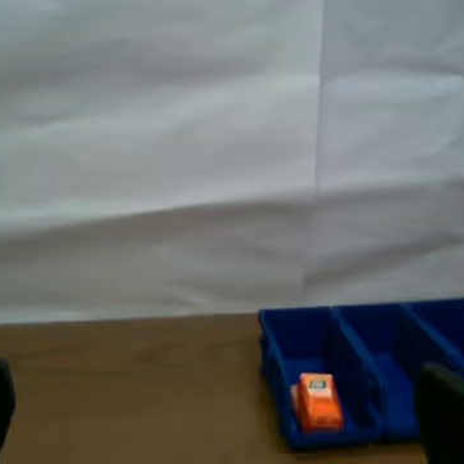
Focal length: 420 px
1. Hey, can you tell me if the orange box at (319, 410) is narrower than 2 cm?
no
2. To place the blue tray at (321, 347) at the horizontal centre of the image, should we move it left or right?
left
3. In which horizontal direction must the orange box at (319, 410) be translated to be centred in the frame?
left
